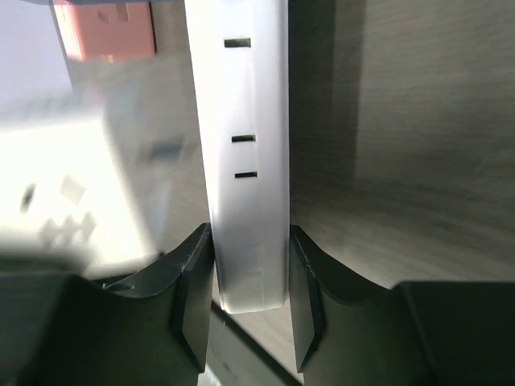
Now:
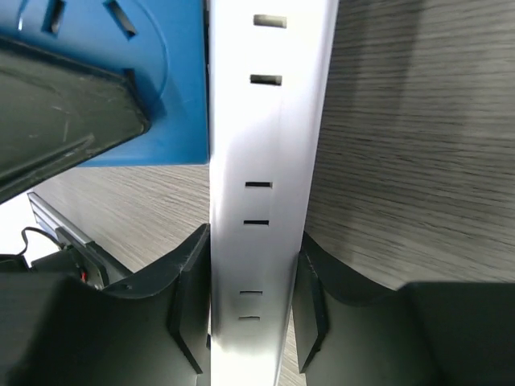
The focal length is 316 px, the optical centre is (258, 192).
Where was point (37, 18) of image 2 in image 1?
out of view
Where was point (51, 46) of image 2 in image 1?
out of view
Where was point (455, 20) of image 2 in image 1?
out of view
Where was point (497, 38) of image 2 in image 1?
out of view
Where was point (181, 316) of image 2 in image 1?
on the gripper
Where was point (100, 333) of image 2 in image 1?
on the gripper
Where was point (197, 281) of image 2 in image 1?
on the gripper
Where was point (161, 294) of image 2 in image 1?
on the gripper
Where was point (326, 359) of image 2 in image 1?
on the gripper
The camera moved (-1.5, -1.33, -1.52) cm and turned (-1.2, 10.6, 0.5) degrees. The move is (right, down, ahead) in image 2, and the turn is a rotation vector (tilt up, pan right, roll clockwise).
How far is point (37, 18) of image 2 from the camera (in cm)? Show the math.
Match in image 1: out of view, so can't triangulate
Depth ≈ 6.6 cm
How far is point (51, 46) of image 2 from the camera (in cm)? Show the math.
Match in image 1: out of view, so can't triangulate
Depth ≈ 6.8 cm
